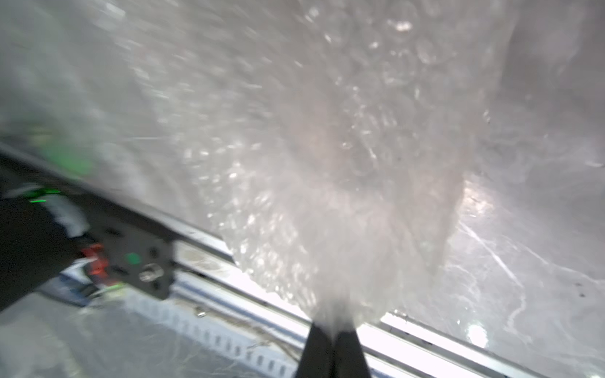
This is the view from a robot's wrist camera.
Which object lies further away from the lens, pixel (398,343) or pixel (95,229)?
Pixel (95,229).
Would pixel (528,322) be farther from the viewpoint than pixel (574,4)?
Yes.
Camera distance of pixel (505,155), in inches?
4.1 inches.
distance from camera to pixel (584,266), in inches?
4.6 inches.
Determine whether pixel (498,276) is located at a distance greater than 2 inches from the camera.
Yes.
